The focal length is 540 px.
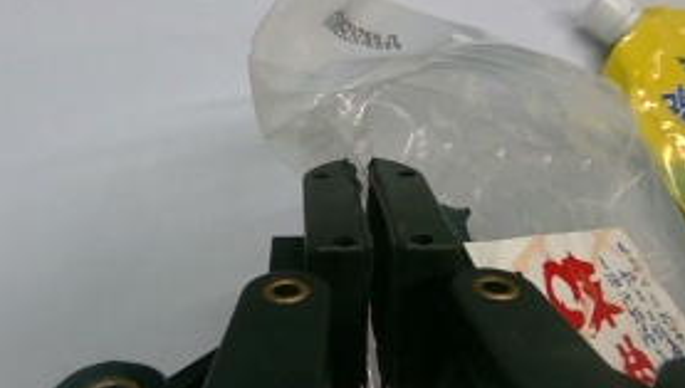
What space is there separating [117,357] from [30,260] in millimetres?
39

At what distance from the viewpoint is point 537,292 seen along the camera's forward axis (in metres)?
0.078

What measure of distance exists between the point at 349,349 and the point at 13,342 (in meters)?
0.106

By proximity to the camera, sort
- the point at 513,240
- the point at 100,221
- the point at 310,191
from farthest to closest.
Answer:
the point at 100,221, the point at 513,240, the point at 310,191

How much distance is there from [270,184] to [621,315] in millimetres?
115

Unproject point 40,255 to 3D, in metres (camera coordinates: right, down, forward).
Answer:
(-0.089, 0.018, 0.154)

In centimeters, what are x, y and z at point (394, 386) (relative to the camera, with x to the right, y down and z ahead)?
(0.9, 3.3, 8.9)

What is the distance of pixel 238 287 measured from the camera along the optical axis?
16.6 cm

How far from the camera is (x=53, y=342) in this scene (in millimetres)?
143

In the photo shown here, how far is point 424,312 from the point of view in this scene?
0.086 metres

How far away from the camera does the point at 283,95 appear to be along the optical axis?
0.520 feet

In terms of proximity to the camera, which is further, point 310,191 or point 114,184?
point 114,184

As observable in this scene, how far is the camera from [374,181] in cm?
11.2

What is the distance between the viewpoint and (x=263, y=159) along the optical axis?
0.194 metres

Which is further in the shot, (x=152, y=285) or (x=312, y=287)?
(x=152, y=285)

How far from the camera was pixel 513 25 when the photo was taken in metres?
0.278

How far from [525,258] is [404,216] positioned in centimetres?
6.1

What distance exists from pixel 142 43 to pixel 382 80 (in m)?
0.099

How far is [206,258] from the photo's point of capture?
0.552 feet

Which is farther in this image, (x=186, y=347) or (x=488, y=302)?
(x=186, y=347)

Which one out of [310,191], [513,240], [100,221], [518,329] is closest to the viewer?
[518,329]

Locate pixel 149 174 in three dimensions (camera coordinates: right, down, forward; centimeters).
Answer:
(-6.4, -0.6, 17.8)

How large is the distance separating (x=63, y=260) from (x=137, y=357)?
0.037 m
